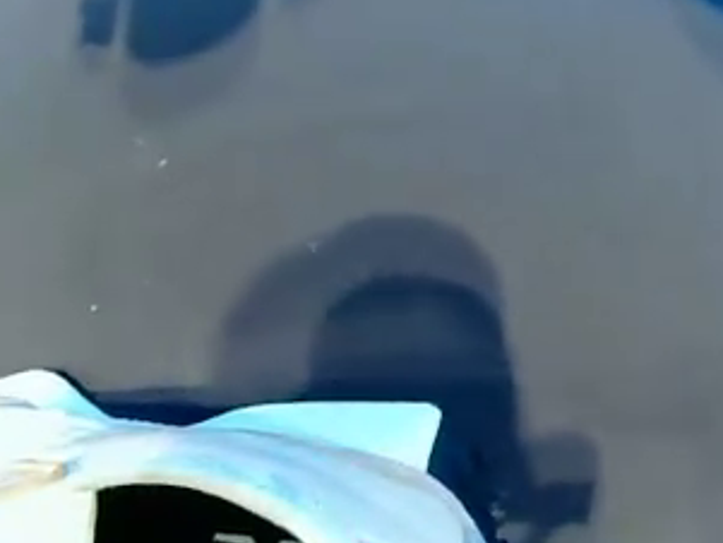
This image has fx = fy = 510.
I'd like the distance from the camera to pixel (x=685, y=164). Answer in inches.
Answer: 7.1 inches.
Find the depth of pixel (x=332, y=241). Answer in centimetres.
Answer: 18.3 centimetres.
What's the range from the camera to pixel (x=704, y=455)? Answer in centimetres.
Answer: 15.5 centimetres.
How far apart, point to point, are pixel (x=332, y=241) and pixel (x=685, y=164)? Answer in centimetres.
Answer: 14.9 centimetres.
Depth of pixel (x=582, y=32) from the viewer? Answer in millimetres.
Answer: 197 millimetres.
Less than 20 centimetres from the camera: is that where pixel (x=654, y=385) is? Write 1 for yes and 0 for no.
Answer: 1
